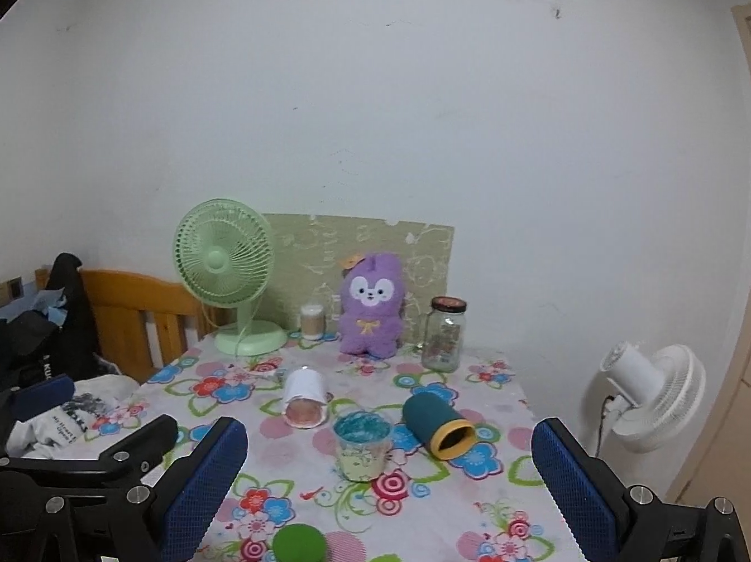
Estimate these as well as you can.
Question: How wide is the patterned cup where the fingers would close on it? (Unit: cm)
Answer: approx. 5.8 cm

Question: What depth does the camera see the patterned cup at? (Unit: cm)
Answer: approx. 36.7 cm

